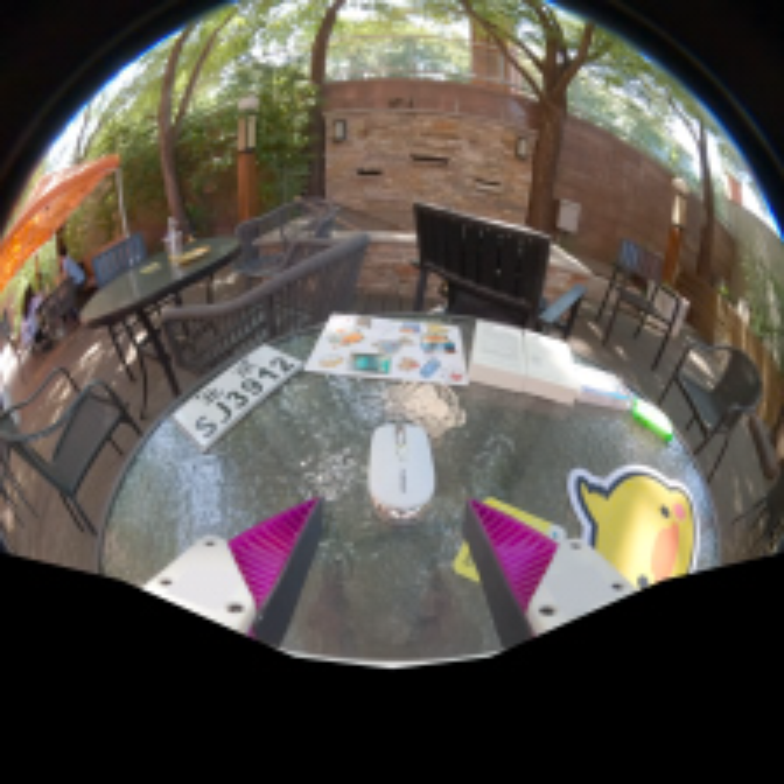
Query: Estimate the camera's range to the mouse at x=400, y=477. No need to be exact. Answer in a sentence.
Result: Looking through the camera, the mouse at x=400, y=477 is about 10 inches away.
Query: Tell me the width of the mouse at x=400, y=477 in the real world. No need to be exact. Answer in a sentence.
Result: From the image, the width of the mouse at x=400, y=477 is estimated at 2 inches.
